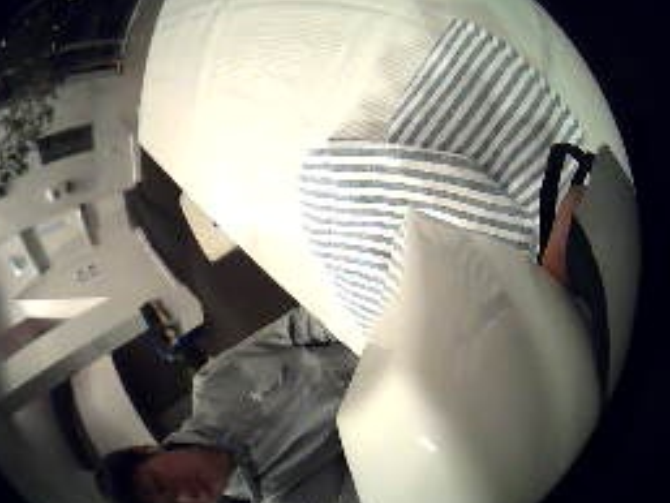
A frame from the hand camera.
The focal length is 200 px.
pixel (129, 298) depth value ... 166.8 centimeters.
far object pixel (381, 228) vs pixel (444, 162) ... Pixel (381, 228).
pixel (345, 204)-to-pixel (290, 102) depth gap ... 4.1 centimeters.
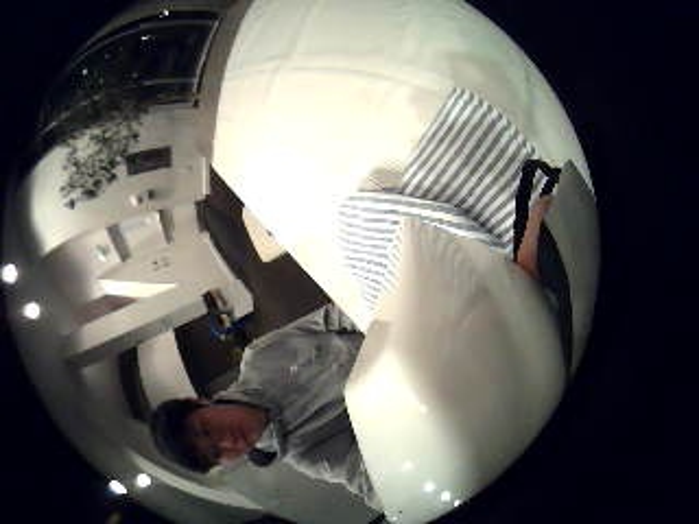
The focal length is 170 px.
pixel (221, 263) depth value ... 278.1 centimeters.
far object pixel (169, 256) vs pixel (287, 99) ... Pixel (169, 256).
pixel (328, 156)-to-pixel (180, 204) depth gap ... 198.0 centimeters.
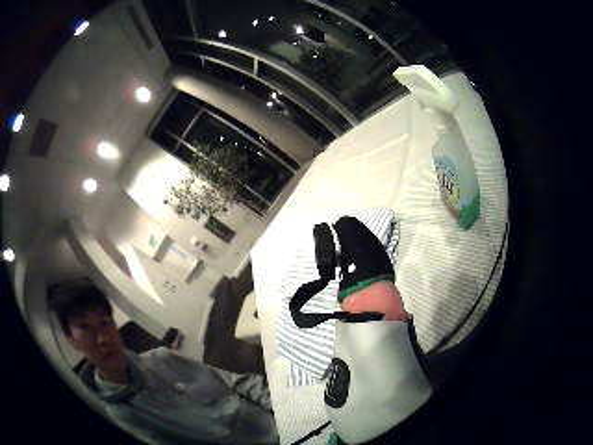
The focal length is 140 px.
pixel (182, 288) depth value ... 281.7 centimeters.
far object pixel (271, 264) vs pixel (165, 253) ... Pixel (165, 253).
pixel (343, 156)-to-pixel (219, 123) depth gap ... 242.1 centimeters.
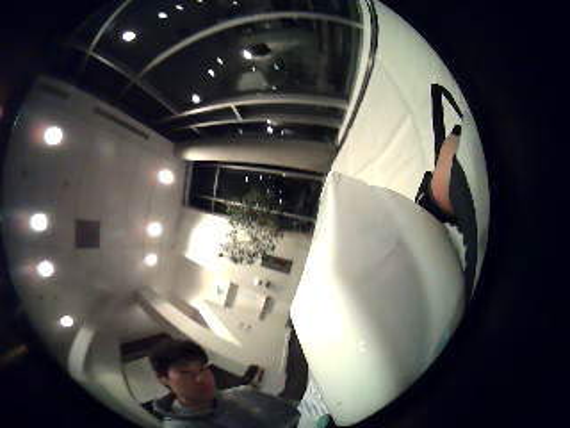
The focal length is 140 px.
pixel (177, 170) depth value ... 331.1 centimeters.
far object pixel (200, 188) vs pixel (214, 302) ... Pixel (200, 188).
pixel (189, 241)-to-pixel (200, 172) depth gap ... 52.0 centimeters.
